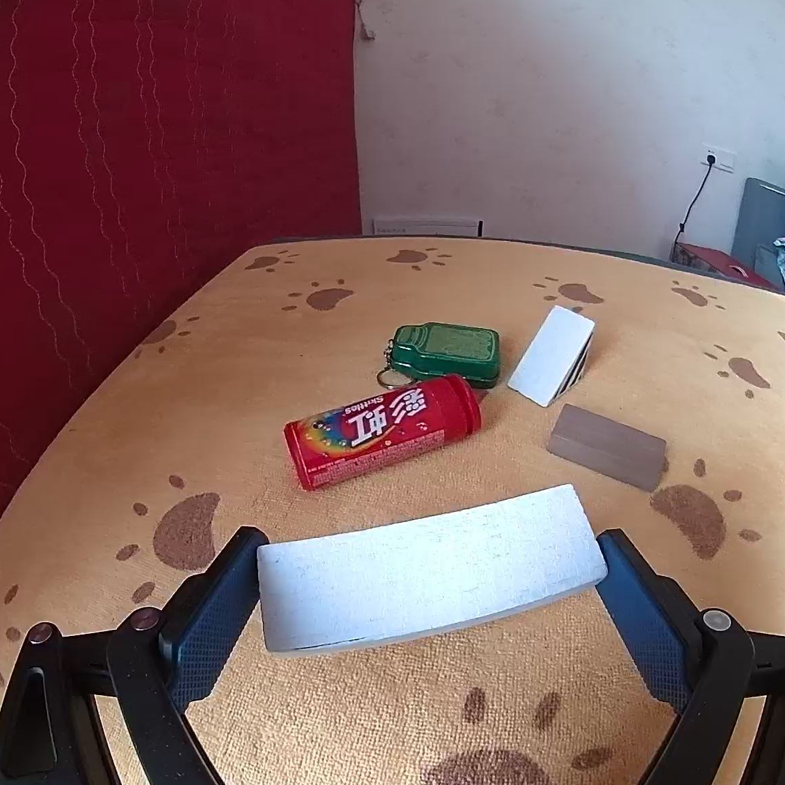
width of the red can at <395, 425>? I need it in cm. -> 3.2 cm
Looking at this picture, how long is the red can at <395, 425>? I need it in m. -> 0.089 m
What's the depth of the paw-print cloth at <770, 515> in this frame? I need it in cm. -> 16.7 cm
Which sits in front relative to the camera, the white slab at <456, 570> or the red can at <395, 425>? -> The white slab
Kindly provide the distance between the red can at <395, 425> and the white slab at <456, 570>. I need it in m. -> 0.095 m
